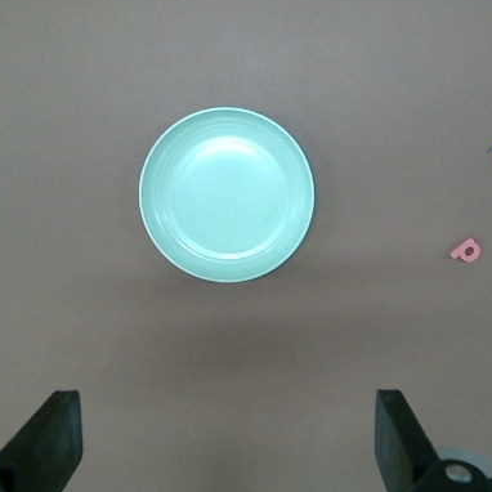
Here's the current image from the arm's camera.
Q1. Does the green plate measure less than 3 inches from side to side?
A1. no

Q2. Depth estimate for the green plate, please. (in inches) Round it.
A2. 23 inches

